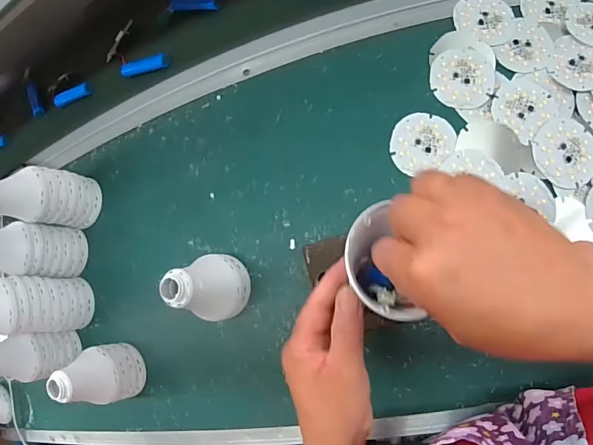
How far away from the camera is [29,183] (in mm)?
424

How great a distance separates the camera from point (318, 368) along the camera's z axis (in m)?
0.276

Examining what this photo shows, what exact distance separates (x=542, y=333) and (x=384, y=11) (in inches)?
14.57

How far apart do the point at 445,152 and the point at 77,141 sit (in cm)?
45.6

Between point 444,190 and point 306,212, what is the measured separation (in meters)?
0.232

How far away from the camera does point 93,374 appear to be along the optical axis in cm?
42.1

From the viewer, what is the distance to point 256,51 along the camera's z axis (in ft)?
1.547

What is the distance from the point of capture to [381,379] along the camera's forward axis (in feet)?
1.237

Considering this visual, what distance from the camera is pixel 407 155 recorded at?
1.308 feet

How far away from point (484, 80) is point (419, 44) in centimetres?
7.4

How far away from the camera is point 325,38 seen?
0.443 metres

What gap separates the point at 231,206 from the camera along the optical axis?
17.95 inches

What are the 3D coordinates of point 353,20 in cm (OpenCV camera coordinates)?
(6.0, -21.3, 43.4)

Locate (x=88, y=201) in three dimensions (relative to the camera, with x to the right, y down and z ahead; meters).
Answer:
(-0.249, -0.034, 0.509)

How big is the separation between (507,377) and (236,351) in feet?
0.859

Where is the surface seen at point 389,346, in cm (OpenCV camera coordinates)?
(8.2, 10.6, 38.0)

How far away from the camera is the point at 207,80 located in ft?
1.601
